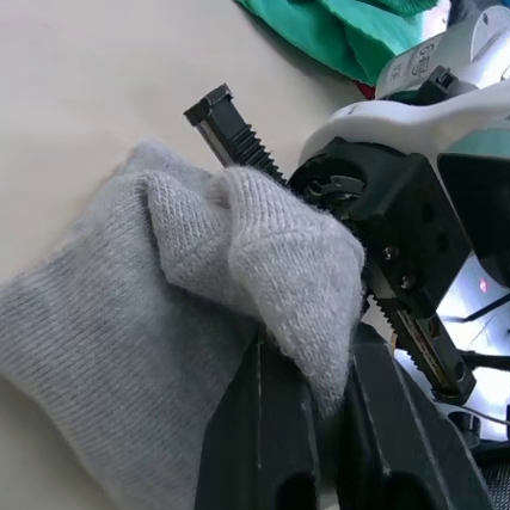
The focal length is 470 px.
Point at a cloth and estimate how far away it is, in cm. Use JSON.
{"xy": [127, 331], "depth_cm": 9.1}
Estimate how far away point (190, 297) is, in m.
0.10
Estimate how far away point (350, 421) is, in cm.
6.6
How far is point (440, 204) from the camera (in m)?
0.12
